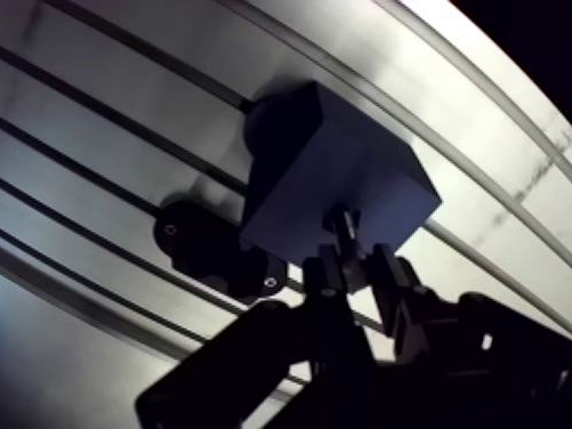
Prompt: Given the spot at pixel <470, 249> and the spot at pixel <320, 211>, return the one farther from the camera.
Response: spot at pixel <470, 249>

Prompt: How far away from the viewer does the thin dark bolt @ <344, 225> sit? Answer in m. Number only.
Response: 0.198

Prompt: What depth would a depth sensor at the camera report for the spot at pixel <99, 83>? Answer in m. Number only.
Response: 0.248

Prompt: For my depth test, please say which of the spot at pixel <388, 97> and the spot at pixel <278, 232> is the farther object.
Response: spot at pixel <388, 97>

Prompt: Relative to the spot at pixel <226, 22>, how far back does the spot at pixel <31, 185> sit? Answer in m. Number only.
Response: 0.057

